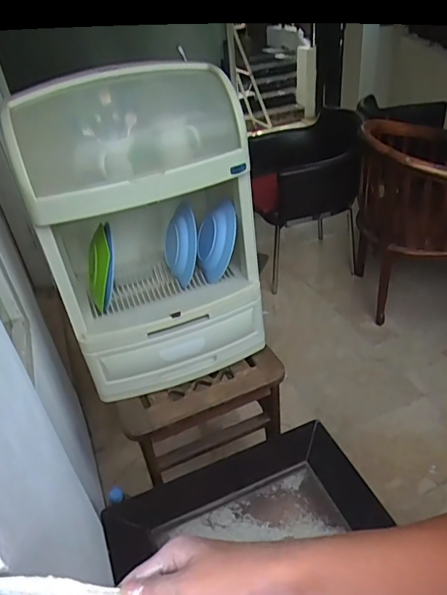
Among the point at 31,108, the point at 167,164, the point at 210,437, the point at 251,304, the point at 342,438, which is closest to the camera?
the point at 31,108

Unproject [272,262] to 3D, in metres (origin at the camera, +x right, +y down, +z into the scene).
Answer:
(0.237, -0.167, 2.232)

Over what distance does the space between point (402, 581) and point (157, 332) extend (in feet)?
2.773

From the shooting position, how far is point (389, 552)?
13.58 inches

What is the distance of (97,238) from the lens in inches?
43.23

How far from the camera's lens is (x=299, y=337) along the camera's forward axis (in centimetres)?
192.1

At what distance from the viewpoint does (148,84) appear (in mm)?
939

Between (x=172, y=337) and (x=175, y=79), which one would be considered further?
(x=172, y=337)

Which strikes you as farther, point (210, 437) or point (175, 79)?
point (210, 437)

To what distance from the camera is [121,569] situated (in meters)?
0.942

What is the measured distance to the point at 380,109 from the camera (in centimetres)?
217.8

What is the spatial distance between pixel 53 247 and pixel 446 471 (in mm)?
1344

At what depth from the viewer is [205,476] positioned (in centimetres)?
114.0

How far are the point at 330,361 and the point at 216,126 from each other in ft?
3.855

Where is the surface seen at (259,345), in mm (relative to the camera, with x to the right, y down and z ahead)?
(100, 132, 1281)

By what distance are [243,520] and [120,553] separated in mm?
293

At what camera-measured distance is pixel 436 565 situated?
34.6cm

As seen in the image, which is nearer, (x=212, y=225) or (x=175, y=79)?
(x=175, y=79)

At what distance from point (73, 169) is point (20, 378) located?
0.508m

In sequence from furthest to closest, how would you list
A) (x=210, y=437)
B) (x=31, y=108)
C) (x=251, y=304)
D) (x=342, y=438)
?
(x=342, y=438) > (x=210, y=437) > (x=251, y=304) > (x=31, y=108)

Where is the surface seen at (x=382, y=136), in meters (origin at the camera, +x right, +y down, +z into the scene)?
(0.617, -0.626, 1.789)

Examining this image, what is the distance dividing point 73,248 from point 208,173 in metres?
0.458

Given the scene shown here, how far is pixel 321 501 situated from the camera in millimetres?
1079
